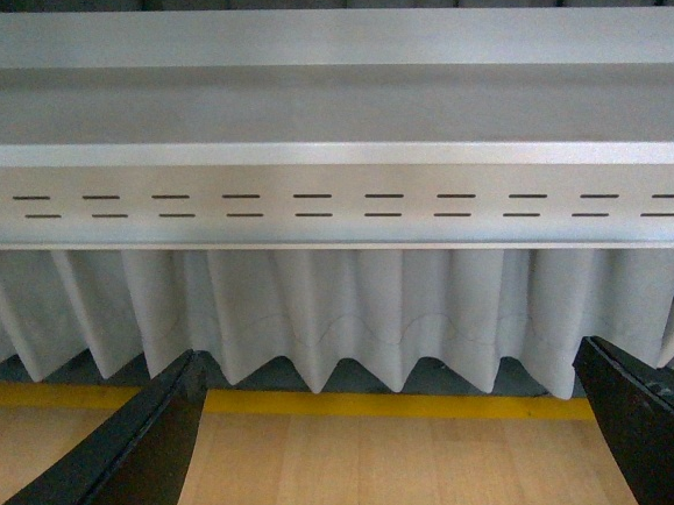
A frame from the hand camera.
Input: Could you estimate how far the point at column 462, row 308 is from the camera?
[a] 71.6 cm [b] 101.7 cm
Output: [a]
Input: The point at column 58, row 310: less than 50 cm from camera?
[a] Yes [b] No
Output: [b]
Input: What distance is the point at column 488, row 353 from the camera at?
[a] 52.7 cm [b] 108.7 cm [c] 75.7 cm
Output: [c]
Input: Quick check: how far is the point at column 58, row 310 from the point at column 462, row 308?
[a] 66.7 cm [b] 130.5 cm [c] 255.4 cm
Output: [a]
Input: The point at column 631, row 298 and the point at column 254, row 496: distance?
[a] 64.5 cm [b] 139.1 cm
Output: [a]
